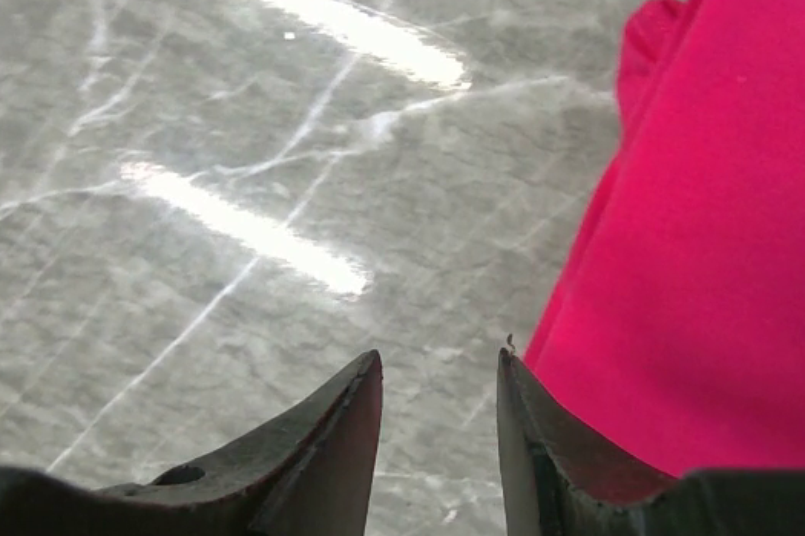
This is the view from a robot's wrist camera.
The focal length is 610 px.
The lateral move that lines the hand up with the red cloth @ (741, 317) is 9.7 cm right.
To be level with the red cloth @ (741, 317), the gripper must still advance 3.9 cm.
